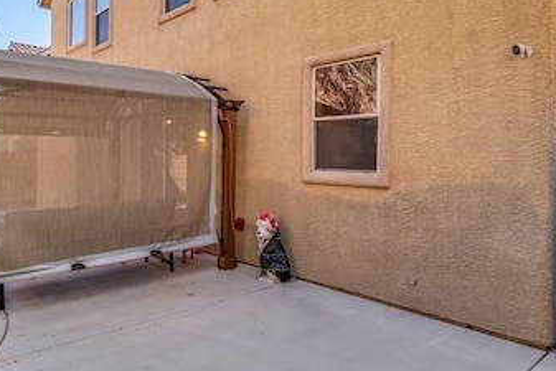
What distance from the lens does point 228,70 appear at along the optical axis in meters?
7.42

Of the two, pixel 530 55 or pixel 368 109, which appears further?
pixel 368 109

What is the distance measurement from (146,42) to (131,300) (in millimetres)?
5991

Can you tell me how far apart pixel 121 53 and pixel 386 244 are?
7829 millimetres

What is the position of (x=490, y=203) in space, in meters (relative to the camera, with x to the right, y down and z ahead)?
(1.99, 0.16, 4.46)

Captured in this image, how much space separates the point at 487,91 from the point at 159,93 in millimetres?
3894

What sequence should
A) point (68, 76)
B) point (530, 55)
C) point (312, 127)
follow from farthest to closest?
point (312, 127) > point (68, 76) > point (530, 55)

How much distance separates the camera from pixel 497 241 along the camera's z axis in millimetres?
4439

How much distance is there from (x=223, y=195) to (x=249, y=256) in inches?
39.7

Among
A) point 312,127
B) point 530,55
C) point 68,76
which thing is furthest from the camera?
point 312,127

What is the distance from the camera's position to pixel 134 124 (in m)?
5.89

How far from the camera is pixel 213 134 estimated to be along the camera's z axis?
22.4 ft

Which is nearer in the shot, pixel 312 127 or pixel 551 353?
pixel 551 353

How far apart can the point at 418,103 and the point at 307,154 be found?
67.4 inches

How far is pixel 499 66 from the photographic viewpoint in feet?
14.3

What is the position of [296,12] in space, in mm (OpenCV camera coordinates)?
(241, -2376, 6295)

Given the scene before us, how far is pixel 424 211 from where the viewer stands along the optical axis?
4.95 meters

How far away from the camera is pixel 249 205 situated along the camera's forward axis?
7118 millimetres

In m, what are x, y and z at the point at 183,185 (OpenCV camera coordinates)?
(-1.33, -0.01, 6.60)

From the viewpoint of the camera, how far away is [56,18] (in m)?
13.8

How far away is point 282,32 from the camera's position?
21.3 feet

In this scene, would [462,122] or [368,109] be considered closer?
[462,122]

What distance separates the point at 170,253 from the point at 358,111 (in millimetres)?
3301
